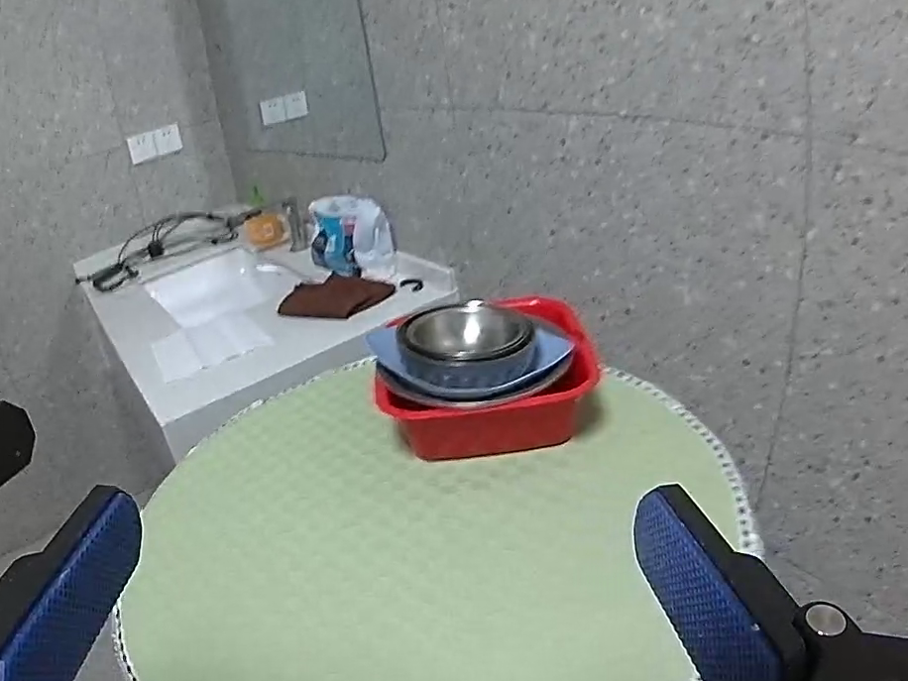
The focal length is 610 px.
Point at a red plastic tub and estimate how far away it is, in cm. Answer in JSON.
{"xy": [536, 421], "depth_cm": 54.5}
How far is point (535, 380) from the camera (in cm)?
54.3
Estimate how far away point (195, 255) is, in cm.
168.0
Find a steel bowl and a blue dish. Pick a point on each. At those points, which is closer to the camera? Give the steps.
Steel bowl: at (465, 331), depth ≈ 66.3 cm
Blue dish: at (553, 349), depth ≈ 57.6 cm
Compare the depths: 57.6 < 66.3
Closer to the camera: blue dish
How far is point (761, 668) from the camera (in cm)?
7.2
